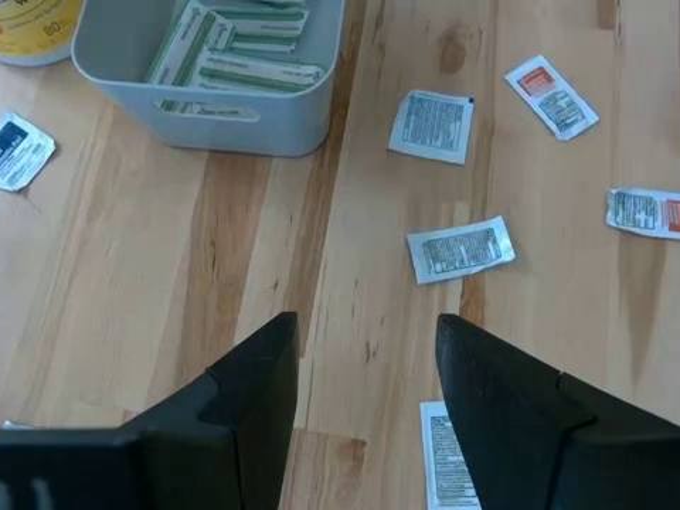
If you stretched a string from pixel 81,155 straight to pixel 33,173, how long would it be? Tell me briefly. roughly 3 cm
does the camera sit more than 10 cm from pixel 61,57 yep
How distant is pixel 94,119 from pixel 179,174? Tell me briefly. ~8 cm
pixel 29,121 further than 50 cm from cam nope
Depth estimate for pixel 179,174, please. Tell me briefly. Approximately 30 cm.
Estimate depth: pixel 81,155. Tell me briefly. The depth is 31 cm.
